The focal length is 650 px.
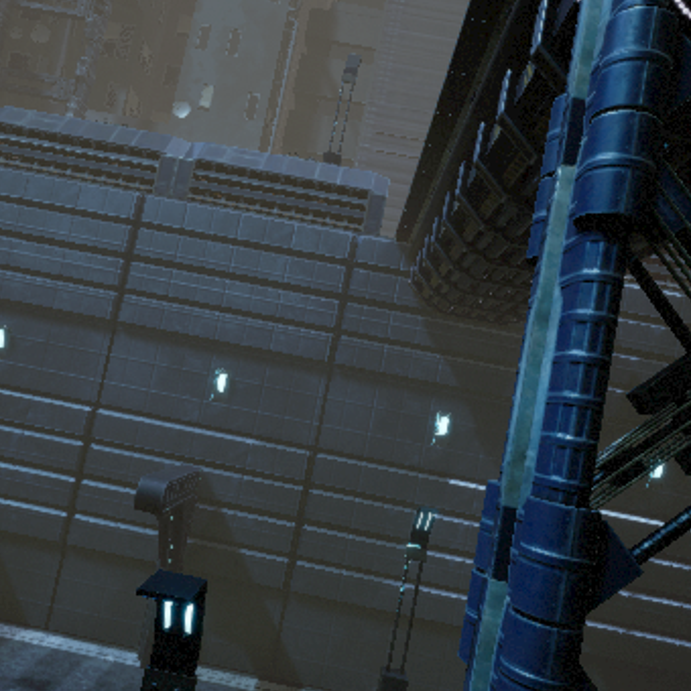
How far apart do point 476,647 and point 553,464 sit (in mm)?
1555

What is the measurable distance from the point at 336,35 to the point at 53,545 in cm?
2768

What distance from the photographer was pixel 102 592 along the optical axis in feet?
55.0

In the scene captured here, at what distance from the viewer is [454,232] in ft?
37.4

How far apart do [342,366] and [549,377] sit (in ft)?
43.8

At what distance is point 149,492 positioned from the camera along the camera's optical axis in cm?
1330

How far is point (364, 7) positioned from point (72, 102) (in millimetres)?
15383

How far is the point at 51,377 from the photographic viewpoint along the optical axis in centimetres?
1736

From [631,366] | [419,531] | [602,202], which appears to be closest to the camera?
[602,202]

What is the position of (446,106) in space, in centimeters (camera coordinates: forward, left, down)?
(1046, -158, -378)

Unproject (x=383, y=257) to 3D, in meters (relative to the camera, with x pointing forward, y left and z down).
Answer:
(17.64, -0.99, -2.37)

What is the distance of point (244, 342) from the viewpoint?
1733cm

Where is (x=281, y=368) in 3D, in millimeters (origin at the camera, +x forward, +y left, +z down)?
(17484, 1750, 643)

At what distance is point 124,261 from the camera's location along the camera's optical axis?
17.6 meters

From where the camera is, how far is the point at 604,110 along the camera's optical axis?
13.3 ft

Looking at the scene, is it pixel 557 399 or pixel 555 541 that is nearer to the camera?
pixel 555 541

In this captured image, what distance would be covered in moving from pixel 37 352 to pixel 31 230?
11.0 feet

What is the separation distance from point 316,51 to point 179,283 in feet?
73.1

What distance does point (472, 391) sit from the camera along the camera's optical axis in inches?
682

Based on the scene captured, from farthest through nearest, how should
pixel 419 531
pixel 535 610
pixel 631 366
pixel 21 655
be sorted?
1. pixel 631 366
2. pixel 21 655
3. pixel 419 531
4. pixel 535 610

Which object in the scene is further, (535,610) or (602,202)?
(602,202)

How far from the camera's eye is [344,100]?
33.1 metres

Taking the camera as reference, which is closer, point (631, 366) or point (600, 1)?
point (600, 1)
